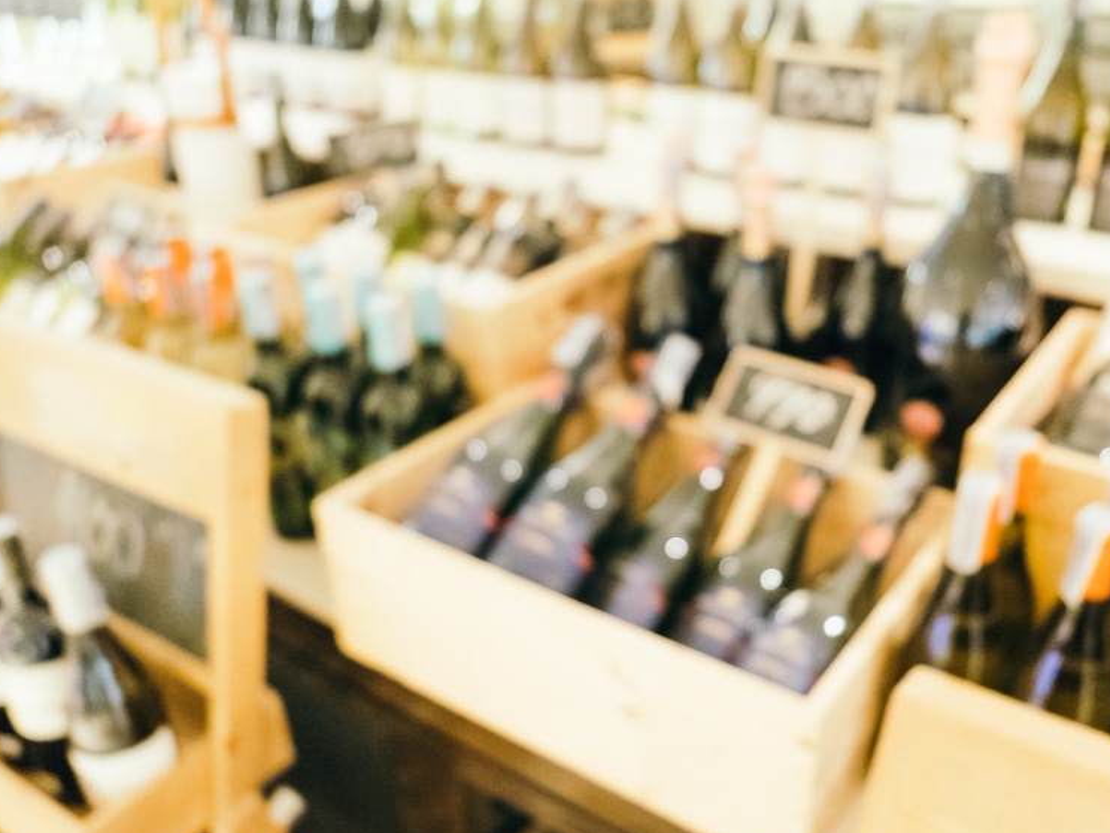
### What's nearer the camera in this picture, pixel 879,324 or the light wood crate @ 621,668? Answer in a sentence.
I'd say the light wood crate @ 621,668.

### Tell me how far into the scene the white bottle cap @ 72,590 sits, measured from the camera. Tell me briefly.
Approximately 0.944 metres.

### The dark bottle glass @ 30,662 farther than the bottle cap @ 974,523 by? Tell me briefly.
Roughly 0.211 metres.

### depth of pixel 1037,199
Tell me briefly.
Estimated at 1.272 metres.

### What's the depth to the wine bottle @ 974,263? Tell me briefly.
Approximately 1.142 metres.

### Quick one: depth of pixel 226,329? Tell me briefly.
About 1.269 metres.

